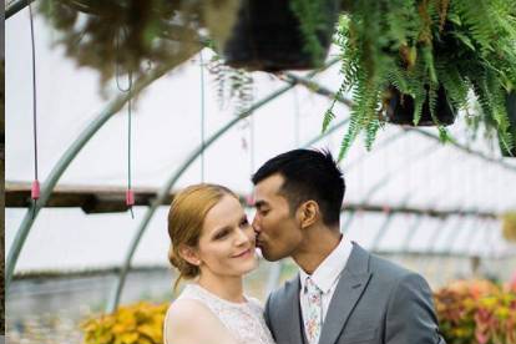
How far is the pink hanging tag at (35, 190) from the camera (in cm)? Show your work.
Endpoints: (35, 179), (35, 199)
Physical size: about 5.6 cm
Size in pixels = 199 - 179 = 20 px
Focal length: about 1020 px
Distance from the camera = focal length * physical size / size in pixels = 1020 * 5.6 / 20 = 285.6 cm
